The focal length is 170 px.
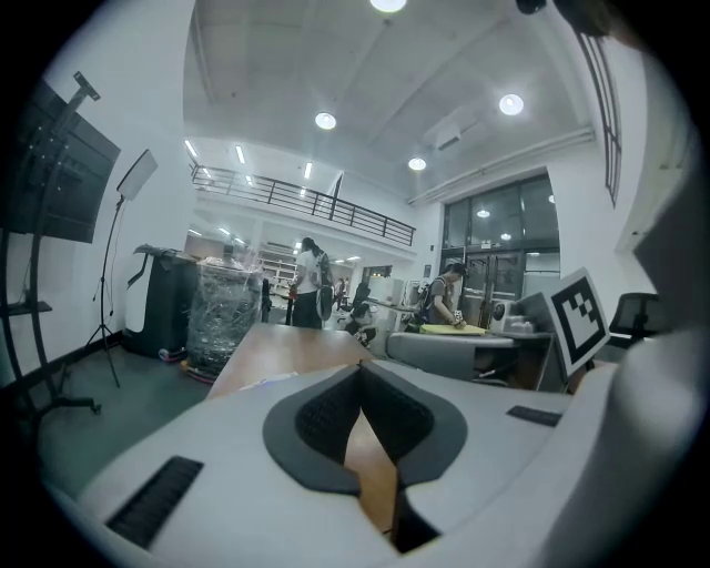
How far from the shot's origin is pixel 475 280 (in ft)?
13.764

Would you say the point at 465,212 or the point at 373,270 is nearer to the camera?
the point at 465,212

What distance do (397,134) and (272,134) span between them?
11.913 feet

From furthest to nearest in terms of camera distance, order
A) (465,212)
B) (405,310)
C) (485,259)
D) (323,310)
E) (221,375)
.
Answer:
(465,212) → (485,259) → (405,310) → (323,310) → (221,375)

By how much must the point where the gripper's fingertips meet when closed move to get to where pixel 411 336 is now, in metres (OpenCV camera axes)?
(0.037, -0.008, 0.021)

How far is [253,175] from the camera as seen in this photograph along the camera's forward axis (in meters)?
3.937

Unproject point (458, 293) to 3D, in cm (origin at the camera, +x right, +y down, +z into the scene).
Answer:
(310.4, 34.2, 460.6)

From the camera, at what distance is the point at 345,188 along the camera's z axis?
17.213 feet

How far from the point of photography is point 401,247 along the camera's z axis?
5722 millimetres

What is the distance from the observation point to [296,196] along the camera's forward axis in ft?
14.969

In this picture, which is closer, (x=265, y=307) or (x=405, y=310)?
(x=265, y=307)

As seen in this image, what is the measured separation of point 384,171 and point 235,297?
5.887 m

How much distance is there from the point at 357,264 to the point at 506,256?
5107 mm

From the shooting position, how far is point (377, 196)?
5667mm

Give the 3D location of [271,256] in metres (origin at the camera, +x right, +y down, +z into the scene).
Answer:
(-2.760, -0.826, 5.060)

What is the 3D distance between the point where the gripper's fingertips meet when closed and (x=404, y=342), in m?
0.039

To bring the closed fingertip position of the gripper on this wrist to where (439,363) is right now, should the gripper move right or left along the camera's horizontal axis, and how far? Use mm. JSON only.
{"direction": "right", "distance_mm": 56}

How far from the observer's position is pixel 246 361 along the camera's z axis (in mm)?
474

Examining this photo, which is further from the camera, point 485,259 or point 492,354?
point 485,259

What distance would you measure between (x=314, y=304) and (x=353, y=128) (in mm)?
4902

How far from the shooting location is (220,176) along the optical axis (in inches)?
138.35

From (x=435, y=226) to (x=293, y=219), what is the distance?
182.91 inches

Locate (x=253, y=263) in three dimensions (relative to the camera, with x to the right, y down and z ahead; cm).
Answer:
(-97.1, -17.7, 143.2)

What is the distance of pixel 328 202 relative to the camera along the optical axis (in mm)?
4844

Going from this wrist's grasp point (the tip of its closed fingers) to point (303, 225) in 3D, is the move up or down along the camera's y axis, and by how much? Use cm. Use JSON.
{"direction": "up", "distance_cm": 160.9}

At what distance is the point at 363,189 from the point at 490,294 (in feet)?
17.098

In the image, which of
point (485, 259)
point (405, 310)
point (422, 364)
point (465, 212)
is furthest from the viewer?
point (465, 212)
